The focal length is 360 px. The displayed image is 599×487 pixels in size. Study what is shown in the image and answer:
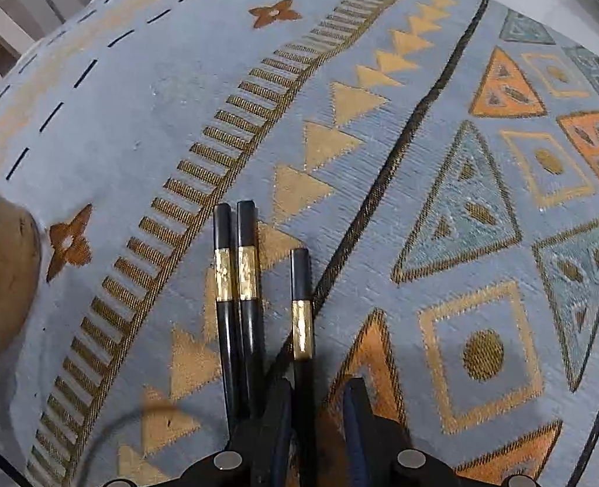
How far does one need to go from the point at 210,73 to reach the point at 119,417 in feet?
0.627

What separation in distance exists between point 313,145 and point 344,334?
0.283 ft

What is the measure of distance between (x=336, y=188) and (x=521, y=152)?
0.095 meters

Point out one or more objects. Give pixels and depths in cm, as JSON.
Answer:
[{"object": "single chopstick", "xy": [301, 294], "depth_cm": 13.4}]

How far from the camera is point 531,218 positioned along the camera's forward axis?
0.136 m

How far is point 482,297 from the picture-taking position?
0.420 ft

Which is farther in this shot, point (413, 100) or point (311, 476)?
point (413, 100)

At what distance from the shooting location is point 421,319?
0.422 ft

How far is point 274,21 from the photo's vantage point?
0.723 ft

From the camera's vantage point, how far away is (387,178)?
0.152 m

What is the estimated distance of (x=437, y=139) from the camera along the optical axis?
0.156 meters

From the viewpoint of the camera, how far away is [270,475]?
0.227 feet

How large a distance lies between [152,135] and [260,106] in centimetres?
6.1

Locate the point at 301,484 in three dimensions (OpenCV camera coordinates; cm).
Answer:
(0.0, 8.8, 11.1)

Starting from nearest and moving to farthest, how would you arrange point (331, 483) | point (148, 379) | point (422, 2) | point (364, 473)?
point (364, 473), point (331, 483), point (148, 379), point (422, 2)

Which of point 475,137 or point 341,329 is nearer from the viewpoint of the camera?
point 341,329

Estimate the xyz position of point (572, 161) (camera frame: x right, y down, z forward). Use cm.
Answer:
(14.3, -5.0, 14.9)

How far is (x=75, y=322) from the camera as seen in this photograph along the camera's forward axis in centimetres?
14.6
